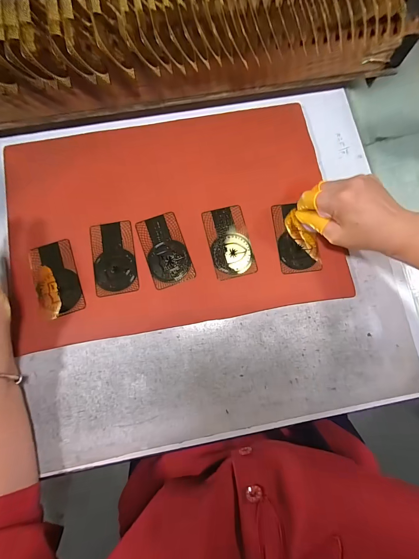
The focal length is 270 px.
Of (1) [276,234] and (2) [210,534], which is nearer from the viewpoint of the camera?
(2) [210,534]

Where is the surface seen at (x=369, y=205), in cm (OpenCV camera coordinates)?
(15.4, -7.1, 26.0)

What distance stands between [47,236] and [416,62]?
22.45 inches

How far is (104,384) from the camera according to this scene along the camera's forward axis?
0.962 ft

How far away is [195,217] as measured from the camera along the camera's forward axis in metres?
0.324

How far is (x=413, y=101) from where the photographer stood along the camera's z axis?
38.4cm

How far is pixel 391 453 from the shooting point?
1.012 metres

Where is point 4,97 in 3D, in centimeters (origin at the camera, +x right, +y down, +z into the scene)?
(-22.3, -19.8, 29.4)

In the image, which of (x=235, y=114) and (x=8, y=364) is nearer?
(x=8, y=364)

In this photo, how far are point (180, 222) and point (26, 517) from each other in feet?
1.073

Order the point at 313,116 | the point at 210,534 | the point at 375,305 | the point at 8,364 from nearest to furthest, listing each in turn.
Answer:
the point at 210,534 → the point at 8,364 → the point at 375,305 → the point at 313,116

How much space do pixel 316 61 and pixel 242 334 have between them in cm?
34.2

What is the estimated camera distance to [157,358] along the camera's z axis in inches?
11.80

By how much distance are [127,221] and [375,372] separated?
0.331m

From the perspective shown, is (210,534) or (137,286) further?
(137,286)

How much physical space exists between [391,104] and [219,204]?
0.976ft

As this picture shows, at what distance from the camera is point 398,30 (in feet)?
1.022

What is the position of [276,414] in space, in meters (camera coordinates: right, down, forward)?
(0.073, 0.146, 0.291)

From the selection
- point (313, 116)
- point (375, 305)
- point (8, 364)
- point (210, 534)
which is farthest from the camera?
point (313, 116)

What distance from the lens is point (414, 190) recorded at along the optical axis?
1.154 ft

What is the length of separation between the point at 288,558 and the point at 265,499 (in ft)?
0.110

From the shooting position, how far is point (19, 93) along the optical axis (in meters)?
0.295

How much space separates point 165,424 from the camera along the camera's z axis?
0.937 ft
